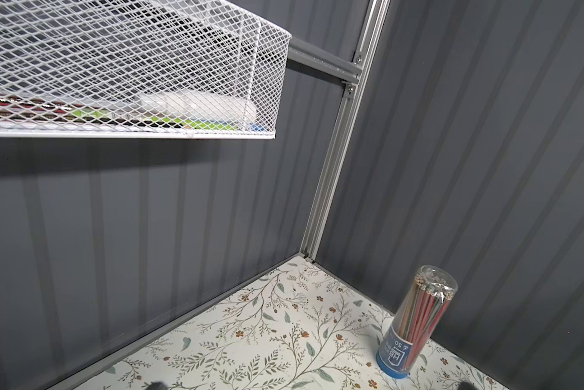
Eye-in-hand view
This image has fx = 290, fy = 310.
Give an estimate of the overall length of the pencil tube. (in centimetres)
20.9
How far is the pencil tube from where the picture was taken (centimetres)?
49.2
